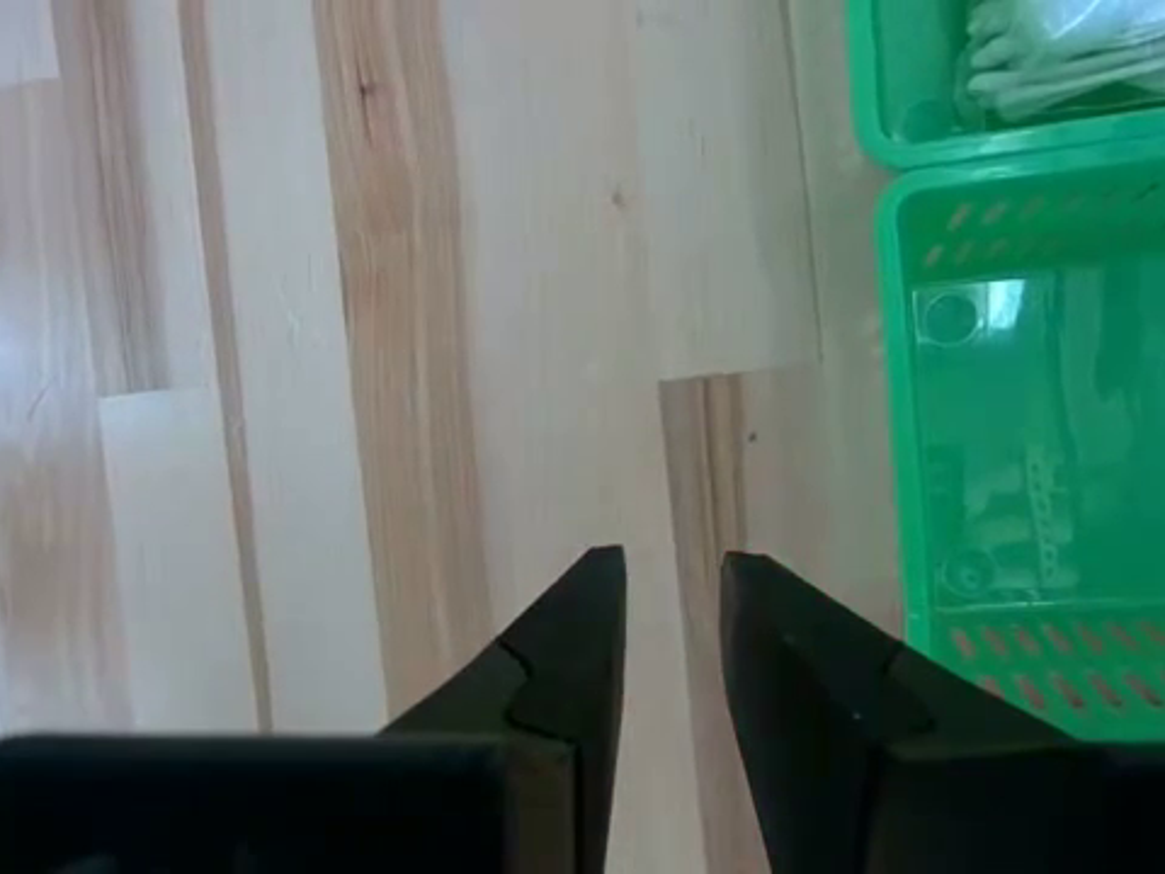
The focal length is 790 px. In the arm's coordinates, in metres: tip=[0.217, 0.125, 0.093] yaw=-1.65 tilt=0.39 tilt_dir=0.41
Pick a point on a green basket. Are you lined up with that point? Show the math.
Green basket: pixel (1127, 294)
Where the gripper would land: (711, 501)
Offset right in the image: about 0.101 m
Offset up in the image: about 0.053 m
Image right, in the arm's axes = (cos(yaw), sin(yaw)) = (cos(-1.65), sin(-1.65)) = (-0.079, -0.997)
Image up, in the arm's axes = (-sin(yaw), cos(yaw)) = (0.997, -0.079)
Move = offset right * image right + offset up * image up = 0.101 * (-0.079, -0.997) + 0.053 * (0.997, -0.079) = (0.045, -0.105) m
Goal = tip + move = (0.217, 0.125) + (0.045, -0.105) = (0.262, 0.020) m
Length of the move = sqrt(0.045^2 + (-0.105)^2) = 0.114 m
Lined up (within 0.02 m)? 0.114 >= 0.02, so no
